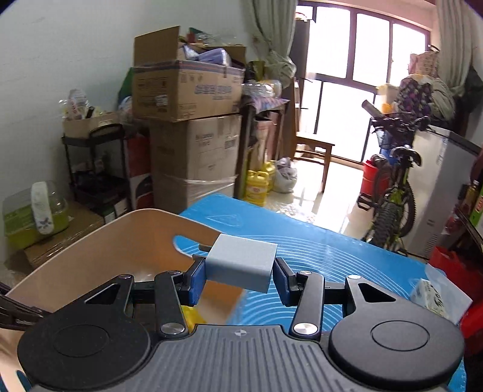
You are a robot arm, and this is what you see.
Camera-to-blue mat seen at (347, 257) range?
Options: 63 cm | 21 cm | 30 cm | 44 cm
44 cm

Camera-to-bicycle seen at (392, 193) range?
Options: 79 cm | 37 cm
79 cm

Camera-to-pale grey plug block seen at (241, 266) range?
Options: 32 cm | 19 cm | 7 cm | 12 cm
12 cm

Camera-to-point (232, 116) range?
Options: 61 cm | 105 cm | 179 cm | 36 cm
105 cm

Camera-to-point (143, 43) range?
Options: 30 cm | 133 cm | 280 cm | 63 cm
63 cm

Camera-to-point (295, 117) range?
Options: 335 cm | 628 cm | 1177 cm | 179 cm
179 cm

What's the length of the vector from the pale grey plug block seen at (241, 266) to the blue mat seen at (347, 257)?
Options: 40 cm | 23 cm | 13 cm | 8 cm
40 cm

Figure out whether point (91, 280) or point (257, 125) is nearer the camera.
Options: point (91, 280) | point (257, 125)
point (91, 280)

